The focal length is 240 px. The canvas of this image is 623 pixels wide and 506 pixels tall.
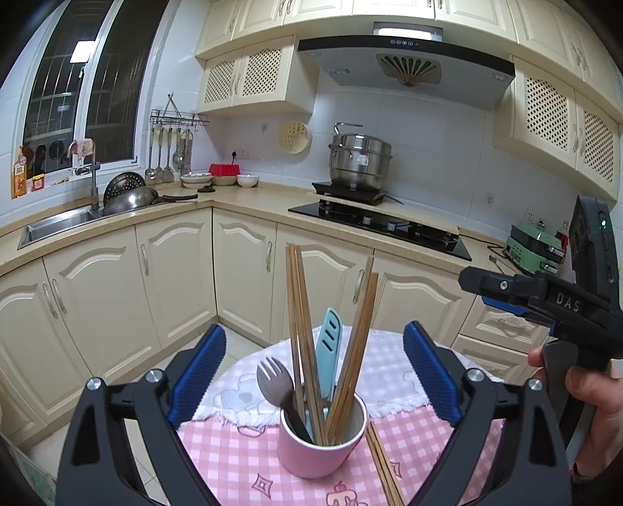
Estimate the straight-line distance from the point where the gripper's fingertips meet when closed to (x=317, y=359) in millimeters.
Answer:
107

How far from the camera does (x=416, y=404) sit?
297mm

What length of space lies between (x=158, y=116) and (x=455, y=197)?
5.958ft

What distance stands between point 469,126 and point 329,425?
1395 mm

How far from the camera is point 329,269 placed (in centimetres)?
91.4

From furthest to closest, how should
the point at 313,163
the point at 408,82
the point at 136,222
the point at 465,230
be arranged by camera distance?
the point at 313,163
the point at 465,230
the point at 408,82
the point at 136,222

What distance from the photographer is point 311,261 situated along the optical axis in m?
0.941

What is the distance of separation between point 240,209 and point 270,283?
36.2 centimetres

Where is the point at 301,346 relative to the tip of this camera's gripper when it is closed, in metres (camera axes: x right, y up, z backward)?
(-0.011, -0.044, -0.079)

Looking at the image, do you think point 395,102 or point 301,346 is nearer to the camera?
point 301,346

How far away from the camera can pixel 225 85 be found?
1.139 metres

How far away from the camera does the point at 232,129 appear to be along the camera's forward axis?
1568mm

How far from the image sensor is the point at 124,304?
0.762 meters

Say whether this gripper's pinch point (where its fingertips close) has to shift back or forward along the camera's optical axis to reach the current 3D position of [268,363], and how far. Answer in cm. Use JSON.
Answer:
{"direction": "forward", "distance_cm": 5.7}

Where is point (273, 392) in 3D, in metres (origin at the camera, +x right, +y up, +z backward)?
(-0.034, -0.110, -0.177)

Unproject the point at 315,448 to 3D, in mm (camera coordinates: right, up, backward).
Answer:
(1, -152, -150)

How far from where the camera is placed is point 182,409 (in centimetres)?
6.3

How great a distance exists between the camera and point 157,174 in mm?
1213

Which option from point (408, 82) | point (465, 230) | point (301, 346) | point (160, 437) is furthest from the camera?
point (465, 230)

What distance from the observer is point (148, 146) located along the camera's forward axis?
43.20 inches

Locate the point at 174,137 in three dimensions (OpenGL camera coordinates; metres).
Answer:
(-0.921, 0.811, -1.231)

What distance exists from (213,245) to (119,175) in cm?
65.7

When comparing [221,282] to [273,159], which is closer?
[221,282]

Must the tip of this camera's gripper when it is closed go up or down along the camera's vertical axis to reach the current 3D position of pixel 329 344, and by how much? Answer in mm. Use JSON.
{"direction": "down", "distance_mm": 46}

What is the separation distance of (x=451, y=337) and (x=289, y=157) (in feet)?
4.471

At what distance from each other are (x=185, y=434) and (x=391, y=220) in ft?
2.920
